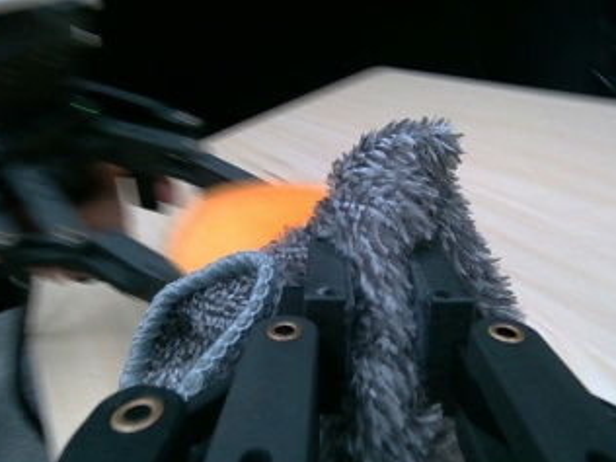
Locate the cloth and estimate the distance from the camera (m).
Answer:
[396, 182], 0.089 m

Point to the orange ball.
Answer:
(240,219)

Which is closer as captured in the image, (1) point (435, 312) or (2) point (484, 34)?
(1) point (435, 312)

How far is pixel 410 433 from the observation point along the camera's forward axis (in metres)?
0.071

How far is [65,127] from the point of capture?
19.2 centimetres

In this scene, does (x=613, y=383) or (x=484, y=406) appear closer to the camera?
(x=484, y=406)

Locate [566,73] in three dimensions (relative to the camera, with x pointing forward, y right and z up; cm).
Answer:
(143.1, 90.2, 55.2)

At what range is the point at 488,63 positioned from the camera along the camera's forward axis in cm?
152.0

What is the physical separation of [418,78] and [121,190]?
1.778 ft

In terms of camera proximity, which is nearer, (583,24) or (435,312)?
(435,312)

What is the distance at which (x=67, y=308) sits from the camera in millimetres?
349

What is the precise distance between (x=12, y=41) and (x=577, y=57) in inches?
66.01

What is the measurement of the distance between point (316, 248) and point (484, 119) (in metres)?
0.465

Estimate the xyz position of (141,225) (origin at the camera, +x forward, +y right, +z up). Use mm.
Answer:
(437, -168, 6)

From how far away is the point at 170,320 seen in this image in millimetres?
100

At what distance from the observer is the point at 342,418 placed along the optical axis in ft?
0.246

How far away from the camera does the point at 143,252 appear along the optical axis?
143 millimetres

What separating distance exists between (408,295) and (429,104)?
0.528 meters

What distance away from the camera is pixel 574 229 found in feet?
0.995
